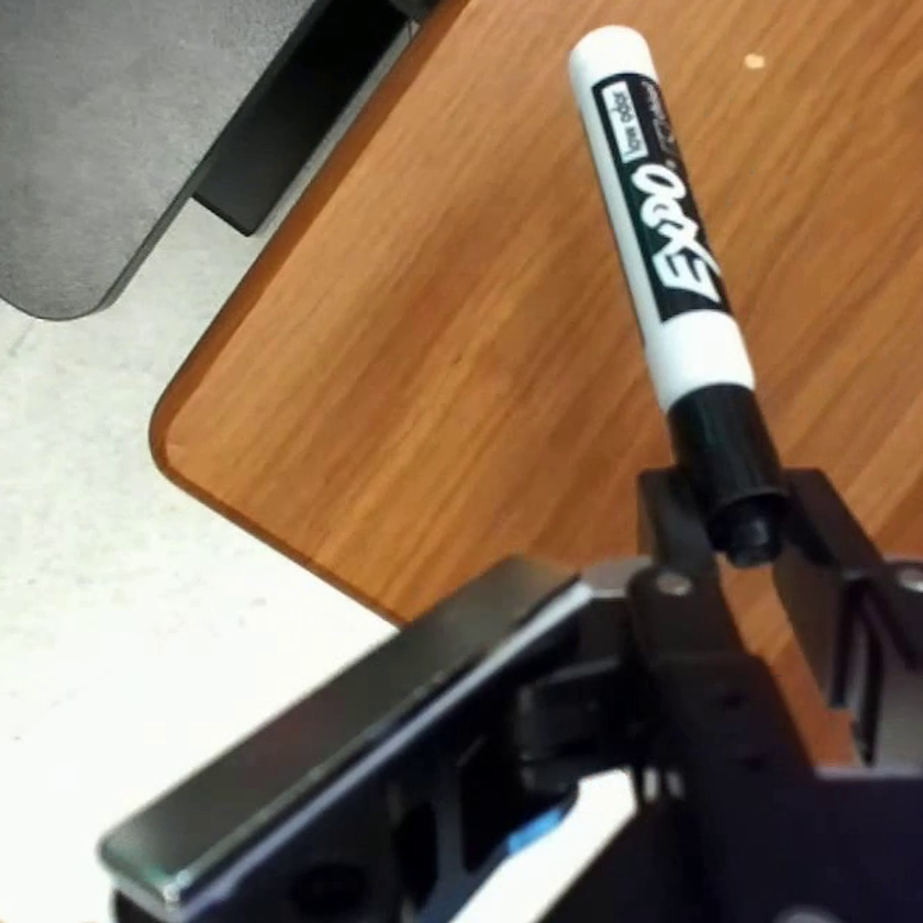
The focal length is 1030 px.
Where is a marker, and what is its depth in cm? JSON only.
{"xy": [697, 358], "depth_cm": 16.6}
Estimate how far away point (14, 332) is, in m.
0.976
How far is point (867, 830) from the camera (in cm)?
8.4
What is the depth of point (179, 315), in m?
0.995
